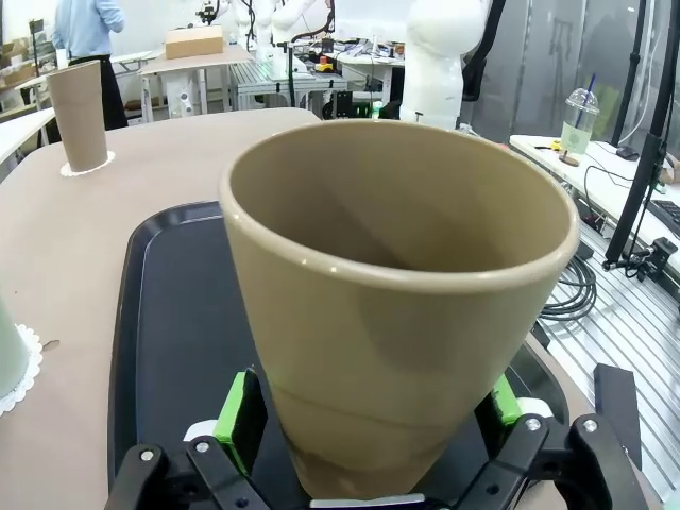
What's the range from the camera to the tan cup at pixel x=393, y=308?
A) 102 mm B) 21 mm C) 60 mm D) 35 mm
C)
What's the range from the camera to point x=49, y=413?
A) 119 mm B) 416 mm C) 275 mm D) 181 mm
D)
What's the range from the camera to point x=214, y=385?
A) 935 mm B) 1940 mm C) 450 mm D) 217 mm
D)
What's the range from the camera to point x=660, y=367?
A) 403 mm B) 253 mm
A)
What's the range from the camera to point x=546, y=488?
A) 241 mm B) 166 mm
B)
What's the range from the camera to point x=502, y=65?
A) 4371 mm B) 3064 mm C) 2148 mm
B)
